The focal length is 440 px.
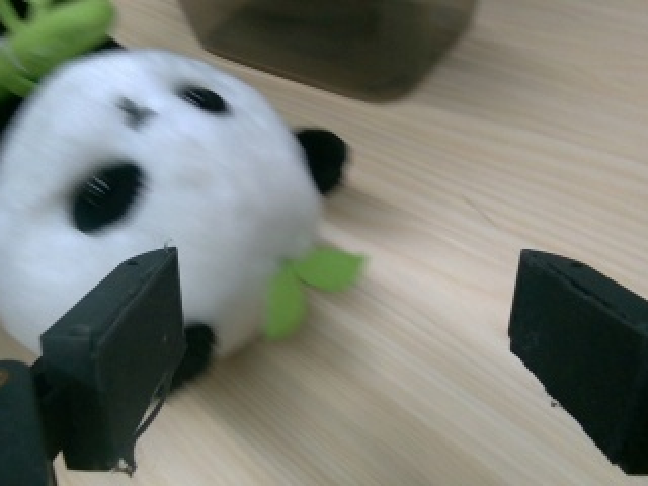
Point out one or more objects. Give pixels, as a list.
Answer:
- green leaf (314, 278)

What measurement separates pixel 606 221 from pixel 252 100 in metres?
0.178

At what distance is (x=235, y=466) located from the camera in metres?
0.176

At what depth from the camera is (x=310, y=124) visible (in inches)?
11.27

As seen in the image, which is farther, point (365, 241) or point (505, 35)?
point (505, 35)

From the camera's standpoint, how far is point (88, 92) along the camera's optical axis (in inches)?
5.59

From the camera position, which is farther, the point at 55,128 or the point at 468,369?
the point at 468,369

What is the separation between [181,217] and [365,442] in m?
0.113

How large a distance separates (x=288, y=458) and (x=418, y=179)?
0.157 metres

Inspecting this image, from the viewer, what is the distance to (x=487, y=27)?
32.2 centimetres

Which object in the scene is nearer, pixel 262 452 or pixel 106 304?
pixel 106 304

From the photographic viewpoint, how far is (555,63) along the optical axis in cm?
28.9

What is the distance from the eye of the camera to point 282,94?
0.308 metres

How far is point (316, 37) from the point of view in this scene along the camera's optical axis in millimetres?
269

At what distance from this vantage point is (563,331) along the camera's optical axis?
0.081m

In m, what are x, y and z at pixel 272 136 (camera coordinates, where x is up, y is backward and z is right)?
(0.040, -0.164, -0.019)

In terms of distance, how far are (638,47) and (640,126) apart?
76 mm

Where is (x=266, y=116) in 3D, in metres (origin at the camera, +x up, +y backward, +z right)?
(0.049, -0.171, -0.023)
